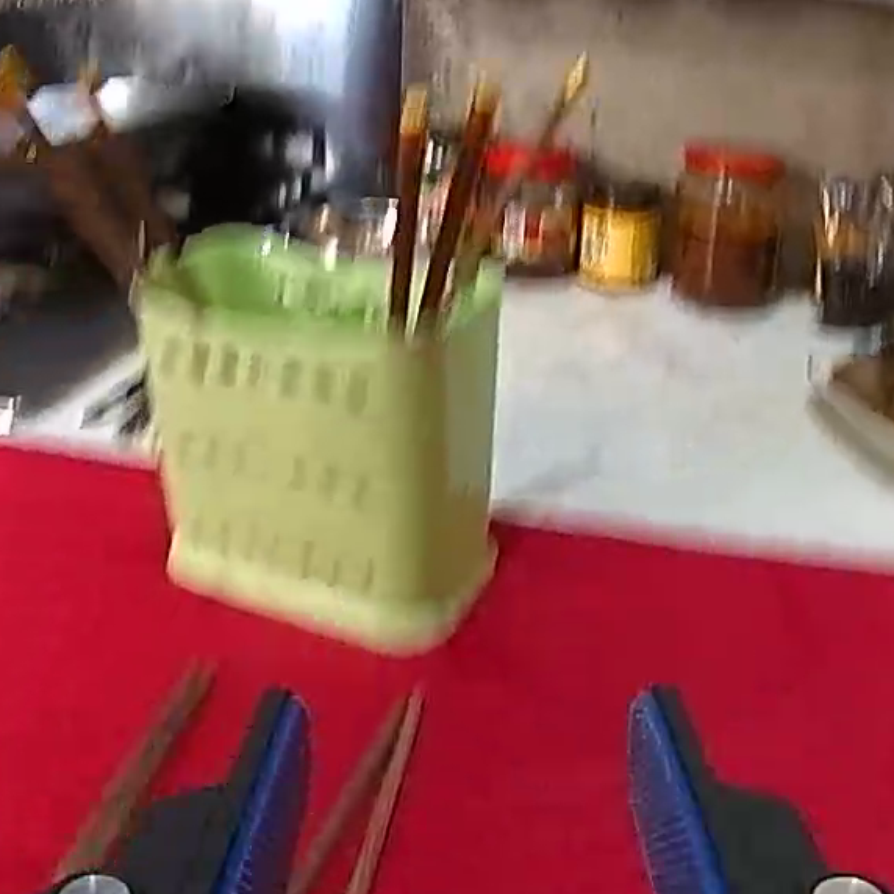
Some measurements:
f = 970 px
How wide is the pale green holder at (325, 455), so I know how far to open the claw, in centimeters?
About 14.0 cm

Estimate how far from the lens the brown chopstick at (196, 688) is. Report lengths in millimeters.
About 355 mm

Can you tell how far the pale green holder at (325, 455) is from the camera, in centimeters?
About 35.9 cm

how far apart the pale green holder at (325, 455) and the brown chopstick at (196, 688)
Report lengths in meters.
About 0.103 m

